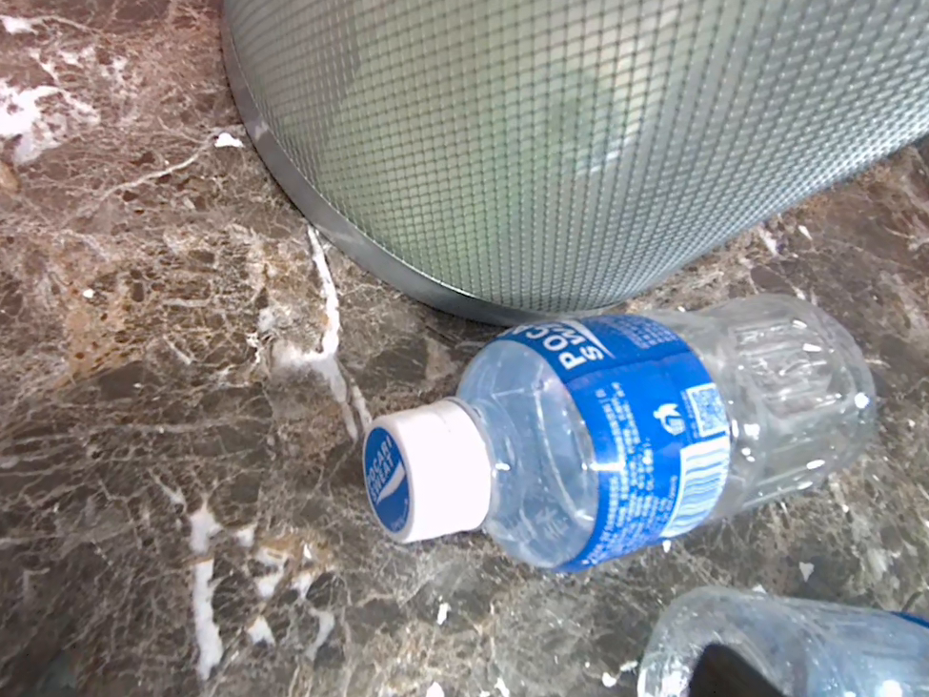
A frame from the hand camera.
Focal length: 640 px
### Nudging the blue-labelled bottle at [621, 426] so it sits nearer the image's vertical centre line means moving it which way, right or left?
left

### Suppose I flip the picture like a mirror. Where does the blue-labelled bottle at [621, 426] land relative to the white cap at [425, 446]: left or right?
left

